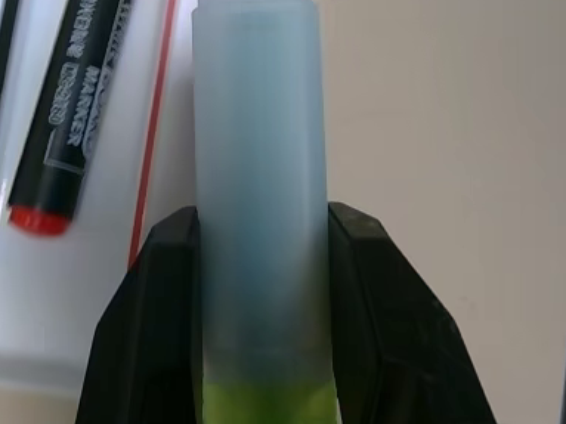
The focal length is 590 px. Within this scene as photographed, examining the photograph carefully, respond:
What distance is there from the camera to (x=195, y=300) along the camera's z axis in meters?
0.099

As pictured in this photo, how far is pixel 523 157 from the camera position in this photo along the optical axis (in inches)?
7.04

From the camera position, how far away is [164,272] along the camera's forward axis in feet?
0.315

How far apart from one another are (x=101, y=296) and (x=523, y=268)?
12.0cm

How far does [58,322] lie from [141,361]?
0.300 feet

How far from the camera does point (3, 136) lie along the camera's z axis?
16.1 cm

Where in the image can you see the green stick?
(259, 203)

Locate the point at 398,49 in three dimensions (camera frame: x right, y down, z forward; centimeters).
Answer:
(3.4, -5.0, 18.1)

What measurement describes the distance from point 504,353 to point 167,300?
0.116m

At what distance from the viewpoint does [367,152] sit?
6.93 inches

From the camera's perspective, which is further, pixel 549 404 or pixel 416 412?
pixel 549 404

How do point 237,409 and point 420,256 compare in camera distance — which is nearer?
point 237,409

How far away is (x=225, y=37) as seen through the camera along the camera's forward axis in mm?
111

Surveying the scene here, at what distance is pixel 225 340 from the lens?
4.39 inches

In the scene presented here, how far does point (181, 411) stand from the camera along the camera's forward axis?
3.16 inches

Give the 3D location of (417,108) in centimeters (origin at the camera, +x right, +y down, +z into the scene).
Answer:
(3.9, -3.1, 17.9)

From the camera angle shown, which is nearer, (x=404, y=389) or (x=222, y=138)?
(x=404, y=389)
